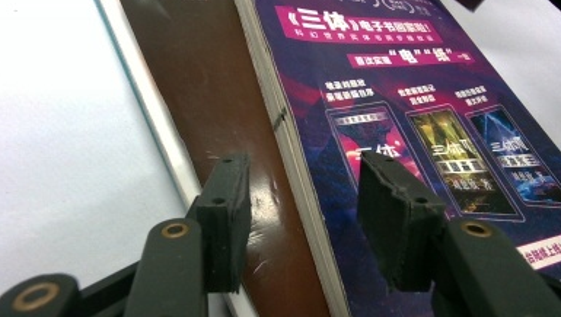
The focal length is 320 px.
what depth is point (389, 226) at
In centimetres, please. 7.7 centimetres.
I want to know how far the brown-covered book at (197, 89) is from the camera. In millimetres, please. Somewhere near 136 millimetres.
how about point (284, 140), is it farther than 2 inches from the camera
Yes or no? Yes.
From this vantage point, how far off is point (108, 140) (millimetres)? That's 114 millimetres.
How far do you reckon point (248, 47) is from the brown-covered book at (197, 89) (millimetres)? That's roughly 43 millimetres.
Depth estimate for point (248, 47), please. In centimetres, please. The camera is 16.2 centimetres from point (248, 47).
